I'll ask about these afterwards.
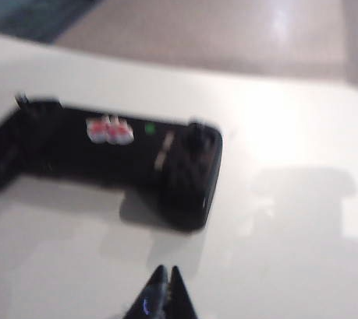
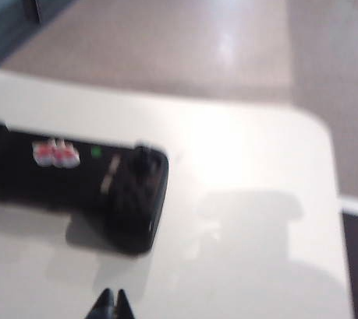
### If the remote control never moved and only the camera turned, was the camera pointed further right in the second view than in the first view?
Yes.

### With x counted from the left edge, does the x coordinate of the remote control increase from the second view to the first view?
Yes.

